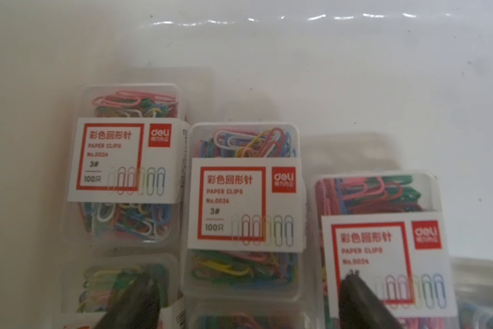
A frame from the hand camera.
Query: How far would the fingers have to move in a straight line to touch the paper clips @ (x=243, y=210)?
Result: The gap is 3.2 cm.
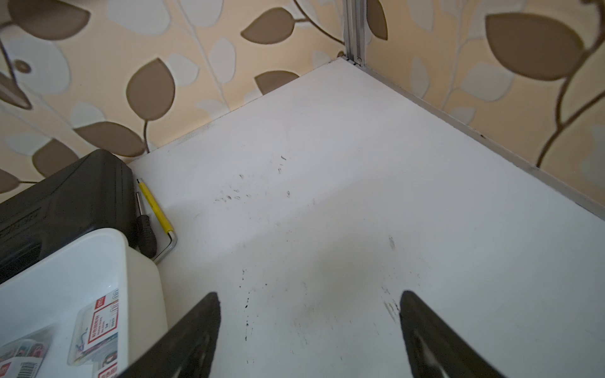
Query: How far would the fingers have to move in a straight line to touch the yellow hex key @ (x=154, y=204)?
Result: The gap is 34.1 cm.
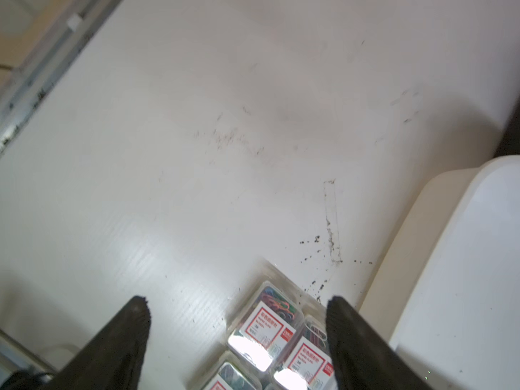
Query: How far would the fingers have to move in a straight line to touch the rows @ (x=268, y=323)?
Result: The gap is 16.5 cm.
